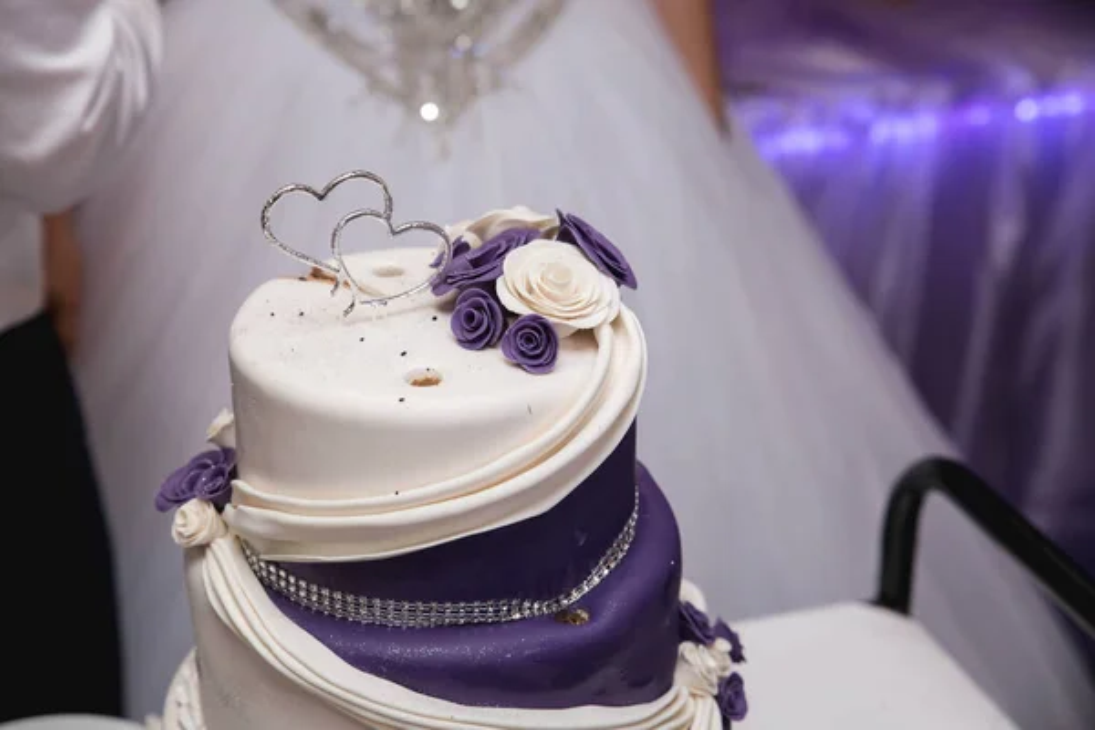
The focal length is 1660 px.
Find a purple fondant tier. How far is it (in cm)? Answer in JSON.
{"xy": [544, 641], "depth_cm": 71.9}
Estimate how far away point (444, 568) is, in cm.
70.9
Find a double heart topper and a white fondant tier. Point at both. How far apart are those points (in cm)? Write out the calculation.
Double heart topper: at (338, 234), depth ≈ 75.0 cm
White fondant tier: at (404, 431), depth ≈ 69.0 cm
Difference in the image plane ≈ 9.4 cm
Depth difference = 75.0 - 69.0 = 6.0 cm
Straight-line distance = √(difference in the image plane² + depth difference²) = √(9.4² + 6.0²) = 11.2 cm
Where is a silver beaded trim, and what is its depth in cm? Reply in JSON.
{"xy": [435, 610], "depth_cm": 71.9}
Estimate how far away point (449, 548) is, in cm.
70.2
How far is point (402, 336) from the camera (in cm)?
74.1
